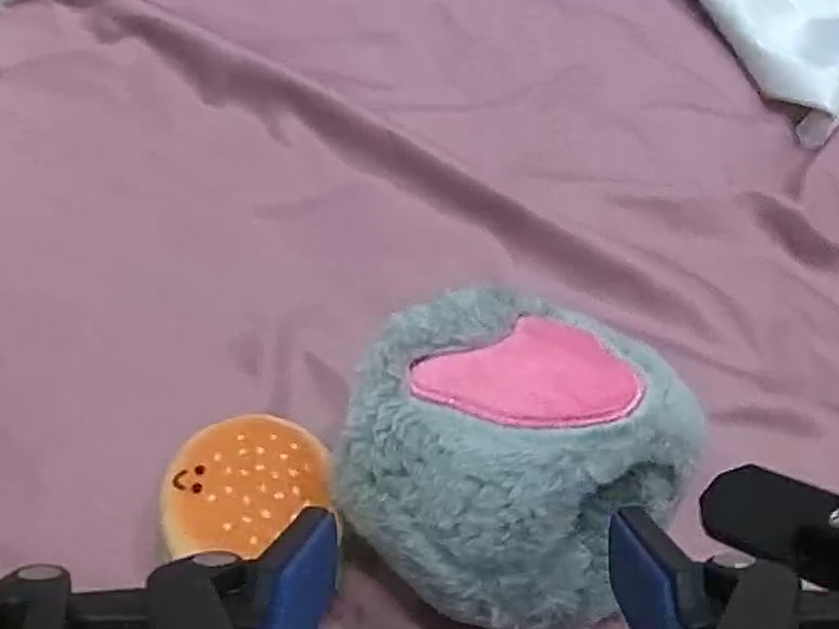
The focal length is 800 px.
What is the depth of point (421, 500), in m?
0.162
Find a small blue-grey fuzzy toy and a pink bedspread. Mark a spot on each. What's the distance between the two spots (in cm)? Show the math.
Small blue-grey fuzzy toy: pixel (493, 520), depth ≈ 15.6 cm
Pink bedspread: pixel (403, 65), depth ≈ 32.1 cm
Difference across the image ≈ 15.3 cm
Depth difference = 32.1 − 15.6 = 16.5 cm
Straight-line distance = √(difference across the image² + depth difference²) = √(15.3² + 16.5²) = 22.5 cm
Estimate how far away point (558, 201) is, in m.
0.287
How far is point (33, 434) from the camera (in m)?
0.207
